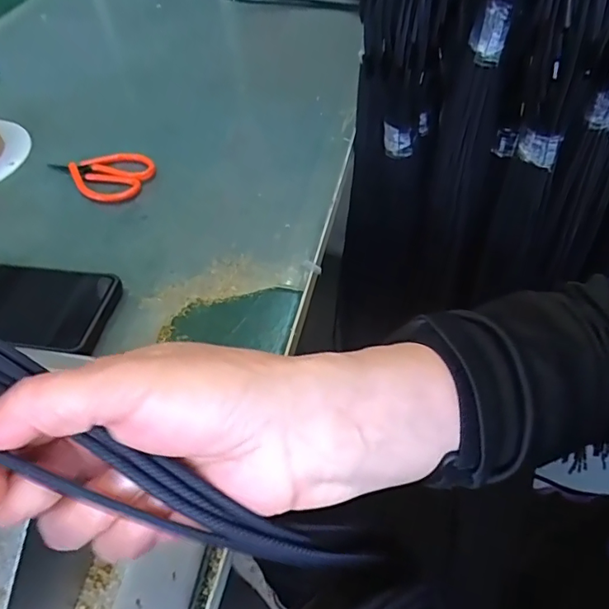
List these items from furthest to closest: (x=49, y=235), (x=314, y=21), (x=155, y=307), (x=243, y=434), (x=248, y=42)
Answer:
1. (x=248, y=42)
2. (x=314, y=21)
3. (x=49, y=235)
4. (x=155, y=307)
5. (x=243, y=434)

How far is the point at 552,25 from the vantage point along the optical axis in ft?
1.191

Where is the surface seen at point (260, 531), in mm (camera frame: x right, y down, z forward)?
(-15, 79, 176)

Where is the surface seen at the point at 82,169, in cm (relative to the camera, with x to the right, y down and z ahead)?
(-22.6, -13.7, 51.7)

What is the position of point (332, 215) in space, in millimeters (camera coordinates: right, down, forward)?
(26, -82, 471)

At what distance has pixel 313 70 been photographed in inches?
35.67

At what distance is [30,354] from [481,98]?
404 millimetres

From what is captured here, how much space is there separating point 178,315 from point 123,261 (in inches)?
3.38

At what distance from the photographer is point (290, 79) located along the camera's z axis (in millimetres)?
959

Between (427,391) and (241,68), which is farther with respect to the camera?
(241,68)

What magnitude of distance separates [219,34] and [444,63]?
65.6cm

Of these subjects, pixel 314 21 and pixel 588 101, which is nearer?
pixel 588 101

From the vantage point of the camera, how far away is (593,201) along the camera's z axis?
19.84 inches

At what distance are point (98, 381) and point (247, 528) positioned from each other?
0.233 feet

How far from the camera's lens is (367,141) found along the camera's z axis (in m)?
0.503

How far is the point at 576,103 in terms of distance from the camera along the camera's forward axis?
39.7 centimetres

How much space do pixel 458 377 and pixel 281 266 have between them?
0.766 feet

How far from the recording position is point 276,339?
0.371m

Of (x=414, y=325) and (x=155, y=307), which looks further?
(x=155, y=307)

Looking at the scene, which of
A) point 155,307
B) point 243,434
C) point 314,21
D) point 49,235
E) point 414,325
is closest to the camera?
point 243,434

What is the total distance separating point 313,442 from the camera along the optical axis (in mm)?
174

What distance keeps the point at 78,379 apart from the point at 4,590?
0.331 feet

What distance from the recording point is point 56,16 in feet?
2.623
